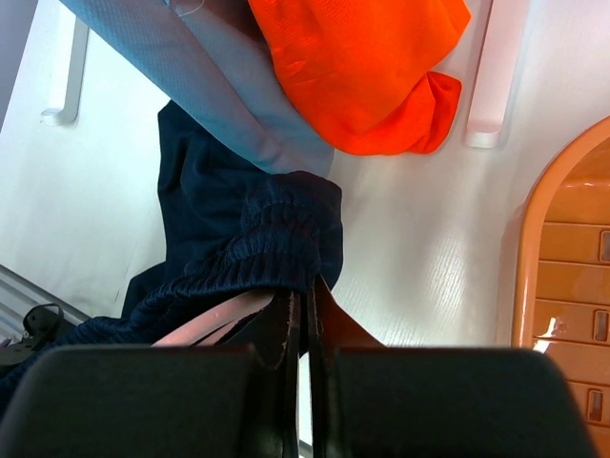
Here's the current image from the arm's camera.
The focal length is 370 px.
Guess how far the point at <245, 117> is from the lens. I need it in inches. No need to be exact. 9 inches.
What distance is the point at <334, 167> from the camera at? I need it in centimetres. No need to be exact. 38 centimetres.
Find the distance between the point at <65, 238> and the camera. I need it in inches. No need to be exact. 19 inches.
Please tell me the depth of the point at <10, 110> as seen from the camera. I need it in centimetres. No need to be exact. 53 centimetres.
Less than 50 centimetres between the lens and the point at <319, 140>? Yes.
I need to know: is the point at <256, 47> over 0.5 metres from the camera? No.
